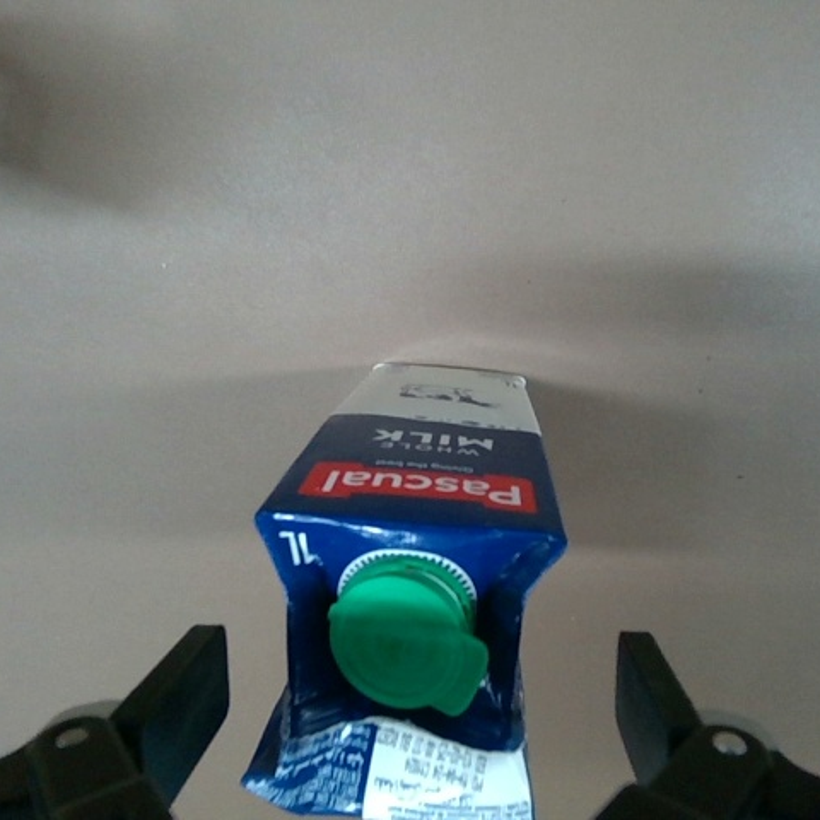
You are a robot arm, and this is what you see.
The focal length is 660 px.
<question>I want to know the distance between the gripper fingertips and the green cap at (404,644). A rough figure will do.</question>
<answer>1 inch</answer>
